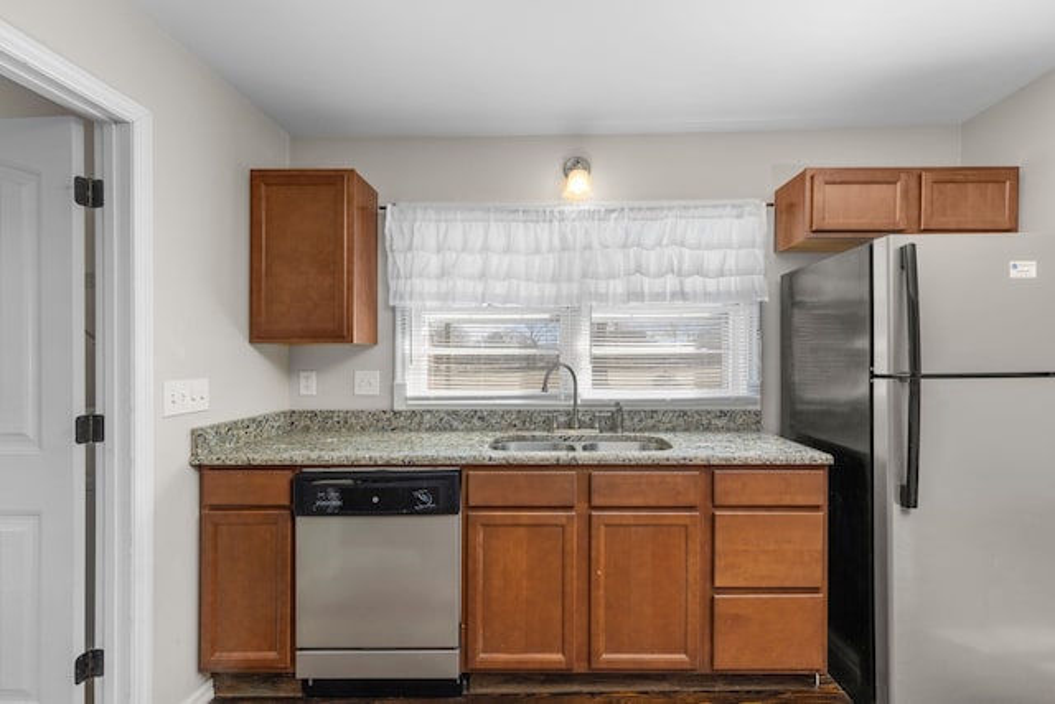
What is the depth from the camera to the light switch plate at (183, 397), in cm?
215.4
